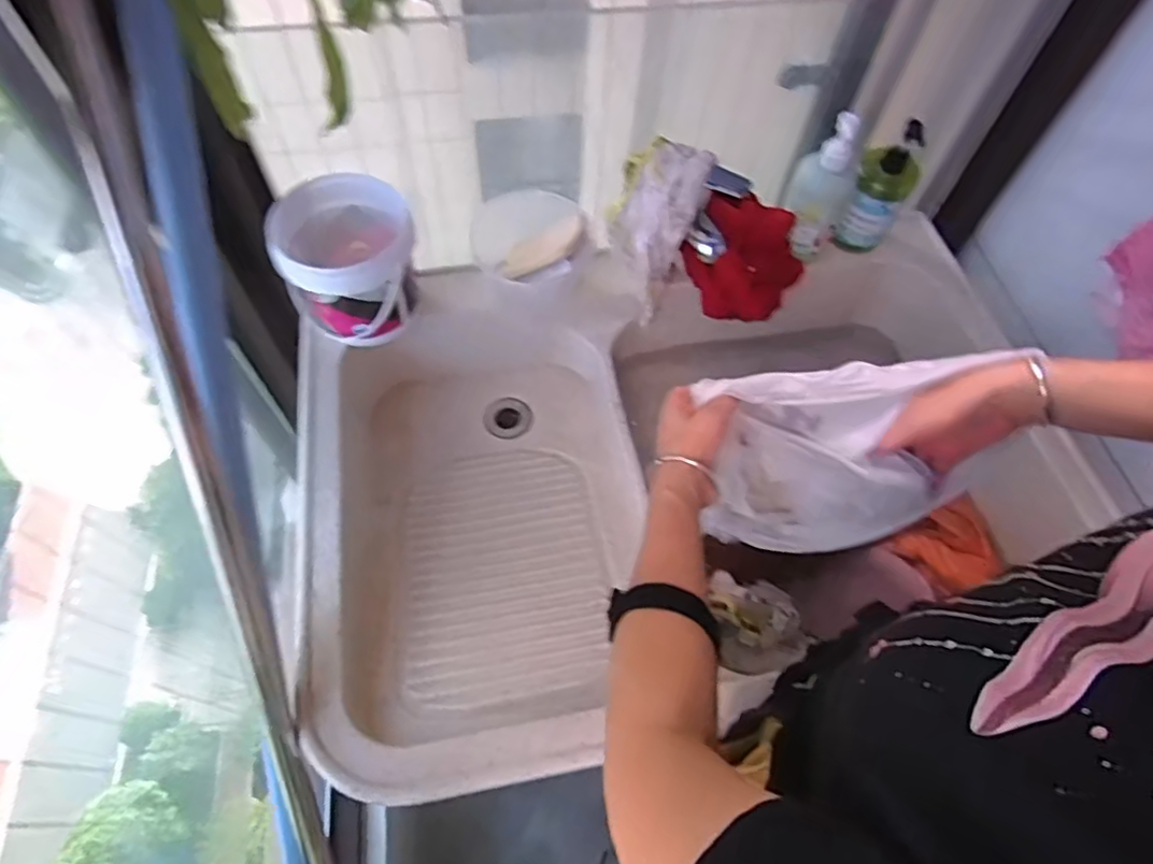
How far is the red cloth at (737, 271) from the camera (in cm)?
81.3
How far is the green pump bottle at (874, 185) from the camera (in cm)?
80.5
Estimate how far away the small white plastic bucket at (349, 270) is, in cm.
75.2
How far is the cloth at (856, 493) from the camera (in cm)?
62.1
